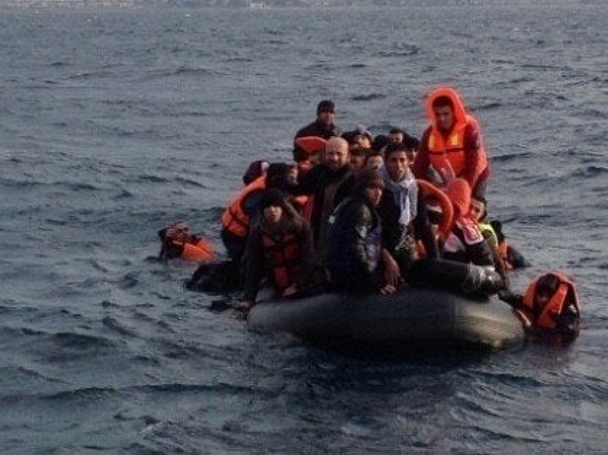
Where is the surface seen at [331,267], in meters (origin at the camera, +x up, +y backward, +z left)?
(-0.30, -11.83, -0.21)

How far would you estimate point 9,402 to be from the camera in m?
11.1

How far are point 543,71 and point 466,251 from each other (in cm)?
3291

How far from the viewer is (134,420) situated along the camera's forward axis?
10559 mm

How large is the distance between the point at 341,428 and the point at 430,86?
1227 inches

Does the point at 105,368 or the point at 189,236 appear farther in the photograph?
the point at 189,236

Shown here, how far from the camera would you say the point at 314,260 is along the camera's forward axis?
41.0ft

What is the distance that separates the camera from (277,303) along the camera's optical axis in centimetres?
1265

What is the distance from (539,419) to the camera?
34.4ft

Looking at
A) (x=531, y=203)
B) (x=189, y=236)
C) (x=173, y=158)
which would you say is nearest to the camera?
(x=189, y=236)

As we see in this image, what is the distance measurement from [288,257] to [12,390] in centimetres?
266

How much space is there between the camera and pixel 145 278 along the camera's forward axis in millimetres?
15621

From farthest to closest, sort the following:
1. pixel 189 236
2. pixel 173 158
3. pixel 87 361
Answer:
pixel 173 158 > pixel 189 236 > pixel 87 361

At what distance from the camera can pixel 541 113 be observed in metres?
31.3

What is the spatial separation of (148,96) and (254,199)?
25.6m

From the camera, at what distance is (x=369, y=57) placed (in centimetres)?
5684

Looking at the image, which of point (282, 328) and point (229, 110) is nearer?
point (282, 328)

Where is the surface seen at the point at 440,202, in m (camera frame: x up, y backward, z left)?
(0.20, -12.43, -1.07)

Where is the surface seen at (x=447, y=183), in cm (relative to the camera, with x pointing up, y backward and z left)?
(38, -1362, -124)

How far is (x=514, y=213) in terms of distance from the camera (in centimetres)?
1913

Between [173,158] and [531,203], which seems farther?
[173,158]

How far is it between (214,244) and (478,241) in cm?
546

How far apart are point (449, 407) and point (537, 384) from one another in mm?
879
